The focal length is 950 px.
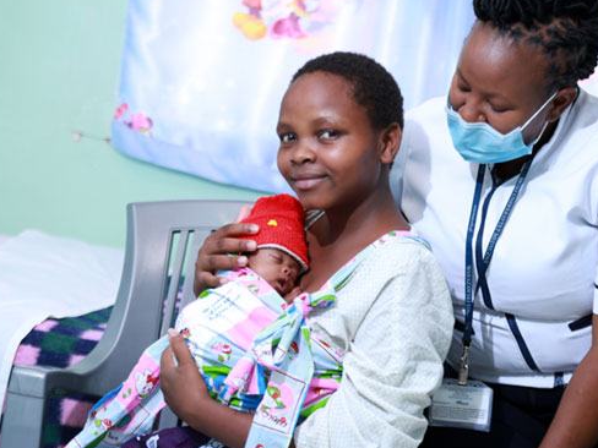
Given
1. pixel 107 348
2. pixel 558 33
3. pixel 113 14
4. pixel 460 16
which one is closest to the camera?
pixel 558 33

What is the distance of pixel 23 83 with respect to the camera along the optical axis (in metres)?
3.37

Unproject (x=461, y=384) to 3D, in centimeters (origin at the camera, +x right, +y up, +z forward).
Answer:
(30, -30, 175)

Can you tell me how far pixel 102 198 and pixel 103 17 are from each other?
63 centimetres

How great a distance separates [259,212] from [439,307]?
44cm

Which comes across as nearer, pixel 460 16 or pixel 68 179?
pixel 460 16

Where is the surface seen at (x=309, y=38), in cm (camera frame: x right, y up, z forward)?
(3, 57, 293)

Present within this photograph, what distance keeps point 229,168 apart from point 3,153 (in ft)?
2.99

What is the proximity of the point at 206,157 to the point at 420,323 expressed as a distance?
5.63 ft

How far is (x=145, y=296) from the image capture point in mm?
2155

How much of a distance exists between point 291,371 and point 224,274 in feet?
0.85

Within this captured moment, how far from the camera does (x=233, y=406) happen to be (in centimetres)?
164

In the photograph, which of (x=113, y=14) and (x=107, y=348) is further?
(x=113, y=14)

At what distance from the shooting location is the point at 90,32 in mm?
3271

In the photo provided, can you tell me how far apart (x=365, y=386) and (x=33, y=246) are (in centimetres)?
181

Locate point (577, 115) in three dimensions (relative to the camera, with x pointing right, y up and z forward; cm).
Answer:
(50, 19, 168)

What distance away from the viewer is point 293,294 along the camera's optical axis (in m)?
1.73

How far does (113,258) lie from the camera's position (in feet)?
10.00

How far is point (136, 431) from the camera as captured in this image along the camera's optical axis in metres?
1.80

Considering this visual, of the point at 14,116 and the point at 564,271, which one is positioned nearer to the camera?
the point at 564,271

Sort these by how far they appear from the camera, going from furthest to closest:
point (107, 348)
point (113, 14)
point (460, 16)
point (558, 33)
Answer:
1. point (113, 14)
2. point (460, 16)
3. point (107, 348)
4. point (558, 33)

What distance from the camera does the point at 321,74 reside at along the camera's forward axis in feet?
5.44

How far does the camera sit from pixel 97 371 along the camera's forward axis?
2.02 meters
